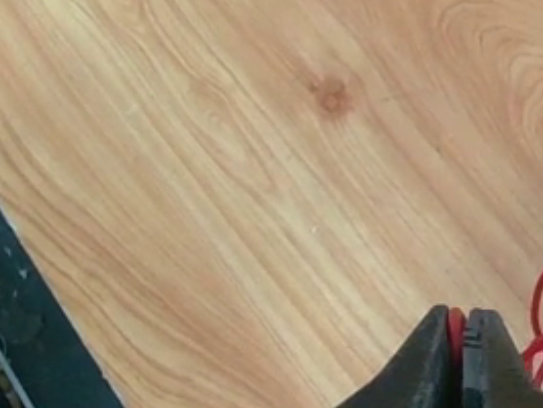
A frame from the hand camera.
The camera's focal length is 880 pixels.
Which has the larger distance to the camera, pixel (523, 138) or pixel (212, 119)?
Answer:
pixel (212, 119)
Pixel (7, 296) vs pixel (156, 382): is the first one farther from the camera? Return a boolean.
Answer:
true
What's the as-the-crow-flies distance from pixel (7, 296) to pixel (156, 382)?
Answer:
0.087m
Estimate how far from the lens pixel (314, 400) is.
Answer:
0.270m
